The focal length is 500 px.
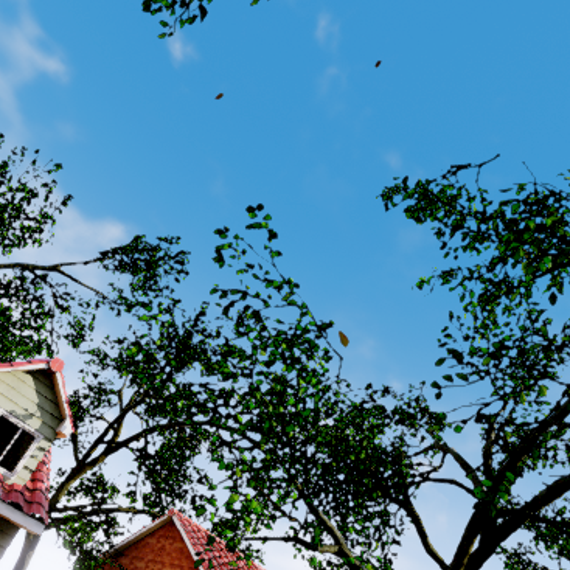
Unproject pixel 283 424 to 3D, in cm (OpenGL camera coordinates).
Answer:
(-4, -202, -700)

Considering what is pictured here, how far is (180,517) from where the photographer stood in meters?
19.8

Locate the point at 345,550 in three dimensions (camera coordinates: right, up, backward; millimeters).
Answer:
(954, -4273, -7773)

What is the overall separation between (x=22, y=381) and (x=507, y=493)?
1024 cm

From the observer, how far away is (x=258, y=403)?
6995mm

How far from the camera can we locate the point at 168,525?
66.4 ft

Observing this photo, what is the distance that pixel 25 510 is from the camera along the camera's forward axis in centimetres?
996

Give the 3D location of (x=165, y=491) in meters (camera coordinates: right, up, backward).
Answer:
(-5.74, -9.92, -22.85)

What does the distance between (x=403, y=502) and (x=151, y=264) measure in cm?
2443

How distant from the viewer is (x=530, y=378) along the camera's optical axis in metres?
11.3

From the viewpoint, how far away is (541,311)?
5933 mm

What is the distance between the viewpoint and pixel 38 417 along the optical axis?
11089mm

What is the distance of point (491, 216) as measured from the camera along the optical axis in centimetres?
863

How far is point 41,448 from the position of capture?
11.0 m
